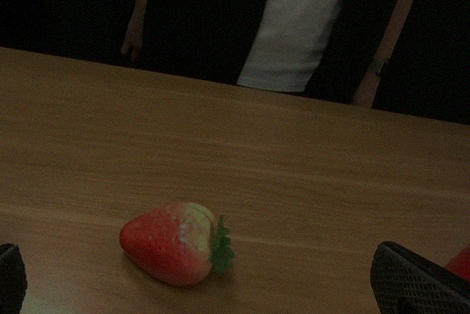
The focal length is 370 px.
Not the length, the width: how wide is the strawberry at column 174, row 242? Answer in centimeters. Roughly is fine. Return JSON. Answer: {"value_cm": 7}
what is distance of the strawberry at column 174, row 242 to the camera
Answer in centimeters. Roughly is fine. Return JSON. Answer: {"value_cm": 25}
